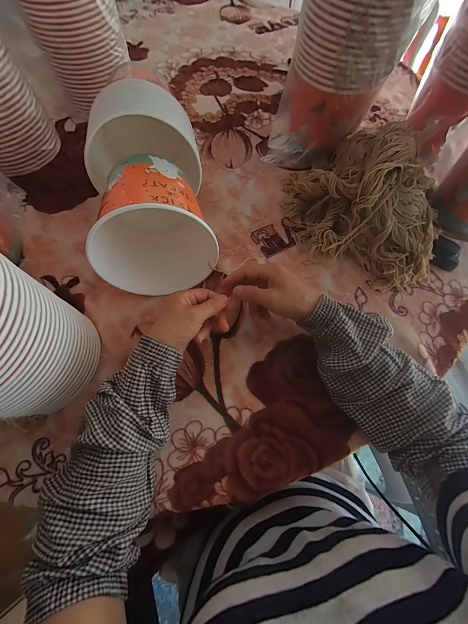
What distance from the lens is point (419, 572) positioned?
0.703 feet

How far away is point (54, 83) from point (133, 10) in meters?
0.495

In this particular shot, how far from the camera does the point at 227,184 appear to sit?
0.501 meters

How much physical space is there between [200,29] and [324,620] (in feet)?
3.901

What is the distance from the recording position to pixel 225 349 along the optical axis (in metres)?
0.376

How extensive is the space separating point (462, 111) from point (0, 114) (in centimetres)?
77.2

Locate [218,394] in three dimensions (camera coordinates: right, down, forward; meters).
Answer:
(-0.021, 0.115, 0.351)

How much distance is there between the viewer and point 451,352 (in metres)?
0.377

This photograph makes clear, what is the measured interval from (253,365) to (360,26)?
47.9 centimetres

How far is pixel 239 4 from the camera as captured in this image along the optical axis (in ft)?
2.543

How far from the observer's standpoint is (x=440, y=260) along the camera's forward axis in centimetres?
43.2

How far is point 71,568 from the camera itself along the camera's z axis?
22.1cm

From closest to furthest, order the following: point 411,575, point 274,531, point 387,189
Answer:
point 411,575
point 274,531
point 387,189

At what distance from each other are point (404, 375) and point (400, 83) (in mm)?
778

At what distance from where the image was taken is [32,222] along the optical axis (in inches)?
17.67

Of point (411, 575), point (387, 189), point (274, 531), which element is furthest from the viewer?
point (387, 189)

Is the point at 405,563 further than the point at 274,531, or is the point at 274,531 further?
the point at 274,531

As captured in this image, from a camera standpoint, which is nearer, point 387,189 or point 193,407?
point 193,407

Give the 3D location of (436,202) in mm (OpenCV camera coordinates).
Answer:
(377, -204, 468)

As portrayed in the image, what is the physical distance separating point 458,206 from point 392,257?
172 mm

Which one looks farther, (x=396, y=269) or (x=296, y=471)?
(x=396, y=269)

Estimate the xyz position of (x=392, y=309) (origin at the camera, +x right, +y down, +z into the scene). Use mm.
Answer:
(255, -4, 405)

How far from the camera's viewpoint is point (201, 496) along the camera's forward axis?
0.307 metres
